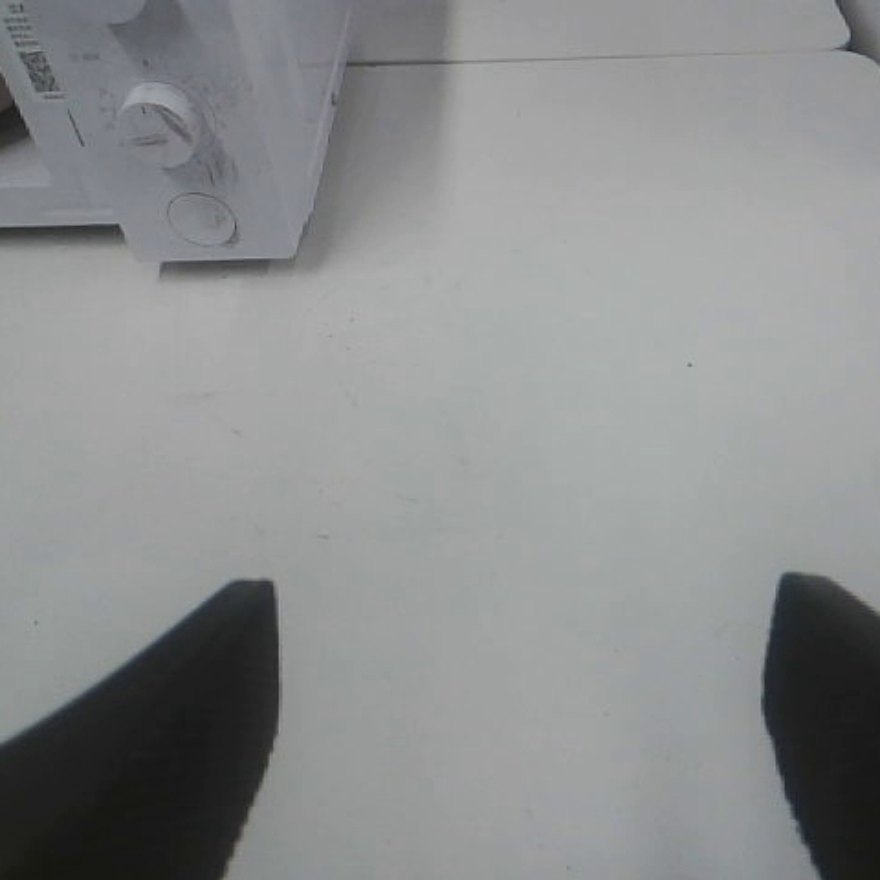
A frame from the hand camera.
**gripper to the white round plastic knob at 158,123: go left or go right?**
left

**What's the along-axis gap between the gripper tips and the round button at 202,219?**
40.7 cm

**Is the round button at 202,219 right of the gripper or left of it?**
left

**If we only count the gripper's forward direction, how far is the white round plastic knob at 158,123 from the fingertips?**
36.1 cm

